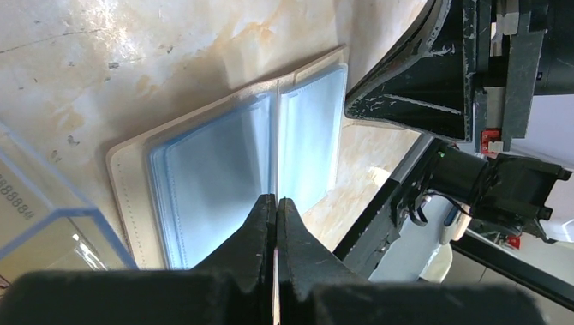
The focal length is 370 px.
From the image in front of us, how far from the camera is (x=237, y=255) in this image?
0.285 ft

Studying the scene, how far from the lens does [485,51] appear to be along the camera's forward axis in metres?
0.164

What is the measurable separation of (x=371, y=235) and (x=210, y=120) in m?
0.326

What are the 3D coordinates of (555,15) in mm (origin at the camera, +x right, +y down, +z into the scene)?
(111, -61, 154)

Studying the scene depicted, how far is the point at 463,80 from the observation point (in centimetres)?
19.3

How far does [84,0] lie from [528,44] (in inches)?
6.09

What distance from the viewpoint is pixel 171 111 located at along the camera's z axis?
0.146 meters

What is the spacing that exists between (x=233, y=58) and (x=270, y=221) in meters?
0.081

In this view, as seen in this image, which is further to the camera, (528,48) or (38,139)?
(528,48)

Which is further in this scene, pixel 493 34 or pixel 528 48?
pixel 493 34

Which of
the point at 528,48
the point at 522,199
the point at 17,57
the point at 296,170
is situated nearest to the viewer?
the point at 17,57

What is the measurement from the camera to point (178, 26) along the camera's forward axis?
0.133 meters

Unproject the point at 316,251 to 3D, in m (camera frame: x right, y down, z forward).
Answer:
(0.007, 0.021, 0.090)

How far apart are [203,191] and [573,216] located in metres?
0.388

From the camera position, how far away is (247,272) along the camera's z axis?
76mm

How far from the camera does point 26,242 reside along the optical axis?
0.103 m

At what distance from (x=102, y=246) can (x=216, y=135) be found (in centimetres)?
6.0

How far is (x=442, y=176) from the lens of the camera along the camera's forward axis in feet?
1.544

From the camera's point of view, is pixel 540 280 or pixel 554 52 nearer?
pixel 554 52

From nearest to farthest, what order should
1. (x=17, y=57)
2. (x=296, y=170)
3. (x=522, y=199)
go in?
(x=17, y=57), (x=296, y=170), (x=522, y=199)

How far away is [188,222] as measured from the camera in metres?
0.162

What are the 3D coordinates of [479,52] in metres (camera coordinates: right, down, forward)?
(0.085, -0.048, 0.165)

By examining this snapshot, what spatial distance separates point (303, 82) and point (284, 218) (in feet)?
0.334
